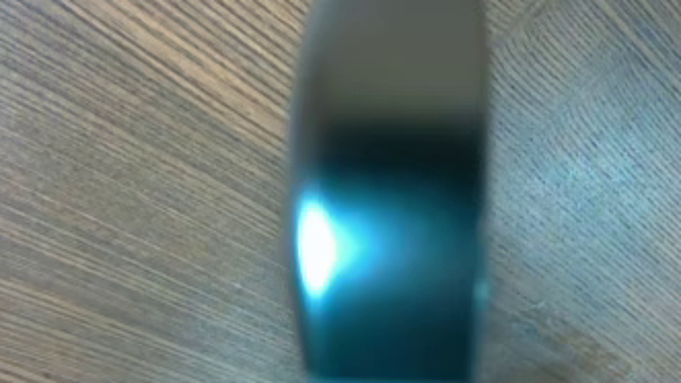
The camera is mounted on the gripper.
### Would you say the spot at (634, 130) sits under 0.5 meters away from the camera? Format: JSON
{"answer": true}

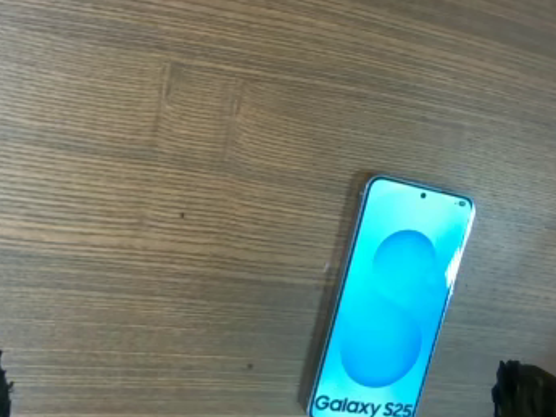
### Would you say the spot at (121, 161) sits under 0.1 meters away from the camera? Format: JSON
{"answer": false}

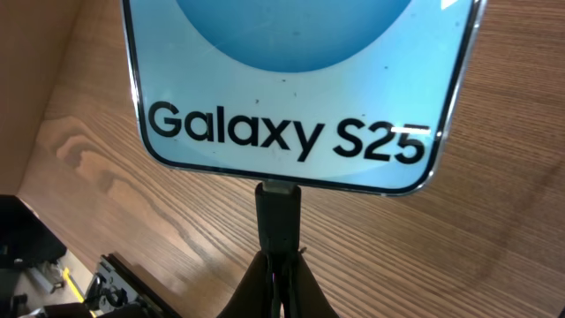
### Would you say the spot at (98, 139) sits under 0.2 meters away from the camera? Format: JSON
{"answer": false}

